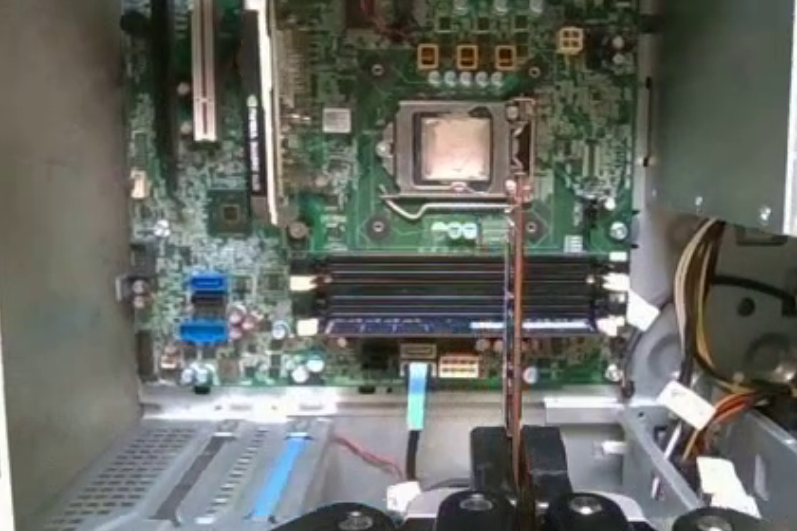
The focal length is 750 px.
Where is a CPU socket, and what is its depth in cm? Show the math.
Position in the image: (446, 148)
Endpoints: (455, 101), (455, 198)
Size in the image = 198 − 101 = 97 px
Actual size ≈ 4.6 cm
Depth = focal length × actual size ÷ size in the image = 750 × 4.6 ÷ 97 = 35.6 cm
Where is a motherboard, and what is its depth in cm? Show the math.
Position in the image: (350, 73)
Endpoints: (129, 108), (634, 108)
Size in the image = 634 − 129 = 505 px
Actual size ≈ 24.2 cm
Depth = focal length × actual size ÷ size in the image = 750 × 24.2 ÷ 505 = 35.9 cm
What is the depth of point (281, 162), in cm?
30.4
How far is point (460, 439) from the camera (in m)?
0.399
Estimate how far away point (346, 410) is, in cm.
39.5
